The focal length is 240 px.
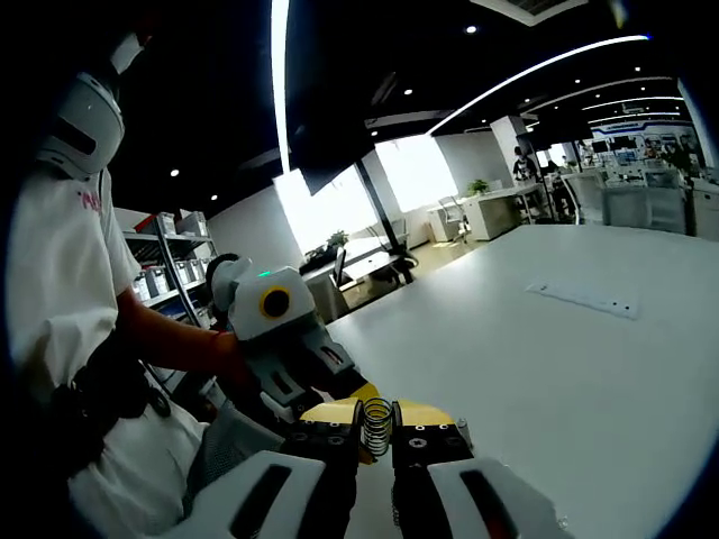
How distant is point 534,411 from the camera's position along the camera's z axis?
22.4cm

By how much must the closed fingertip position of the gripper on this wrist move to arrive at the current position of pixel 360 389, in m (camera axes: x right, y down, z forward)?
(-0.011, 0.011, 0.035)

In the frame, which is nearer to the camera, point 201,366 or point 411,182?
point 201,366

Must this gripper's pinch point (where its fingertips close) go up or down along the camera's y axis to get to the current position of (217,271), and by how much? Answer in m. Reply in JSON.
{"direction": "up", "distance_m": 0.076}

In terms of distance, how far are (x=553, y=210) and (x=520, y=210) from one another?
66.0cm

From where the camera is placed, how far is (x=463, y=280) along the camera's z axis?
28.02 inches

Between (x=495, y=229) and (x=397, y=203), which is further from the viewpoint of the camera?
(x=397, y=203)

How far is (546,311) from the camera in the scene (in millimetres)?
389

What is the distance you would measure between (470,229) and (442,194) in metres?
1.117

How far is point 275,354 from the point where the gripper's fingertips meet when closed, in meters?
0.100

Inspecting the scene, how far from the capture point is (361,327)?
690mm

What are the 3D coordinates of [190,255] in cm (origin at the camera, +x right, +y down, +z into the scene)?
(-249.9, -45.2, 262.2)

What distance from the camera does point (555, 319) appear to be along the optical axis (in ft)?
1.164

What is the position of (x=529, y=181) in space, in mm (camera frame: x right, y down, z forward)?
(2812, -1874, 3199)

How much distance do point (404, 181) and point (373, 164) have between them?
2.362 ft

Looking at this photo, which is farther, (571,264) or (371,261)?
(371,261)

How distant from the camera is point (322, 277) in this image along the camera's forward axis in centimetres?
217.1

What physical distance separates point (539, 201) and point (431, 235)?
2360 millimetres

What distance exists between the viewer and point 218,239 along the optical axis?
3.737 meters

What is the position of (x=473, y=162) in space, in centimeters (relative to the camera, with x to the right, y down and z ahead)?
(241.8, -292.8, 462.8)

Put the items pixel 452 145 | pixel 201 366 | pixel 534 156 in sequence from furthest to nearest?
1. pixel 452 145
2. pixel 534 156
3. pixel 201 366

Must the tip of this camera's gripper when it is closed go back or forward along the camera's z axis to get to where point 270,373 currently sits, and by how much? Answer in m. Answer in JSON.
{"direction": "forward", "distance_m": 0.040}

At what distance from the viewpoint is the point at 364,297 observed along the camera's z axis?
10.223 feet

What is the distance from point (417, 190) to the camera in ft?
14.861

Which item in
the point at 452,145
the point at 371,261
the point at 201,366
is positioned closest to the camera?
the point at 201,366

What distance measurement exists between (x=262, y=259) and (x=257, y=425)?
163.90 inches

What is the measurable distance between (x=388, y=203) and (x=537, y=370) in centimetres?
452.4
